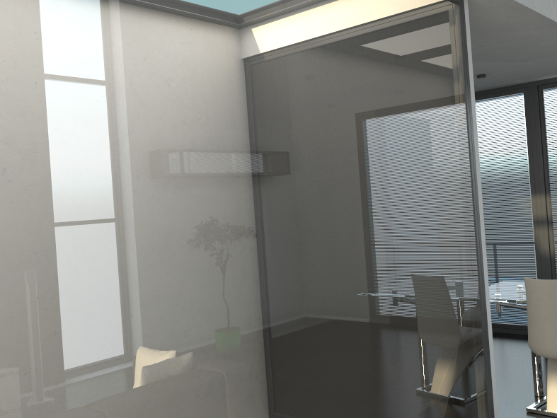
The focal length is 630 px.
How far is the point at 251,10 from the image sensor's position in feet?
7.28

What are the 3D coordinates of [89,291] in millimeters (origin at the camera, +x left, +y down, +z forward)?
(505, 220, 1714)

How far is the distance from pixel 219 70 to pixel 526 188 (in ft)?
17.5

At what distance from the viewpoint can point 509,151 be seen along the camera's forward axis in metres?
6.70

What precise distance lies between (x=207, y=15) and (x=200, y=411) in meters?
1.27

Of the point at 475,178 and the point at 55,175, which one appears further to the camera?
the point at 475,178

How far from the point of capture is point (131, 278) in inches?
71.3

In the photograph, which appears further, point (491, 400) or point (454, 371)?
point (491, 400)

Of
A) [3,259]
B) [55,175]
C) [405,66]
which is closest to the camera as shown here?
[3,259]

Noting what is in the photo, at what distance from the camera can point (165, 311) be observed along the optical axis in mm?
1889

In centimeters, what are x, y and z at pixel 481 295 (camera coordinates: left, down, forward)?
(-113, 48, 344)

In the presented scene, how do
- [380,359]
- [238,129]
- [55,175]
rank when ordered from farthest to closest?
[380,359] > [238,129] > [55,175]

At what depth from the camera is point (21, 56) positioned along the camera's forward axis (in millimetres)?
1605

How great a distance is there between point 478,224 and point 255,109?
1788 mm

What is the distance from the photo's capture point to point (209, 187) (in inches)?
80.2

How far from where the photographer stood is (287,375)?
2266 mm

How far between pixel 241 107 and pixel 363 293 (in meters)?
0.98

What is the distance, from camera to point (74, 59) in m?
1.71

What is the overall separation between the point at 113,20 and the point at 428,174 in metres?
1.80

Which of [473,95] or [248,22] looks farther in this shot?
[473,95]

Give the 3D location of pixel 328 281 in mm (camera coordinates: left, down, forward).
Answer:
(-195, 283, 2462)

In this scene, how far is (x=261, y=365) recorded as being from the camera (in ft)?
7.13

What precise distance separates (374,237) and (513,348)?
4.14 metres
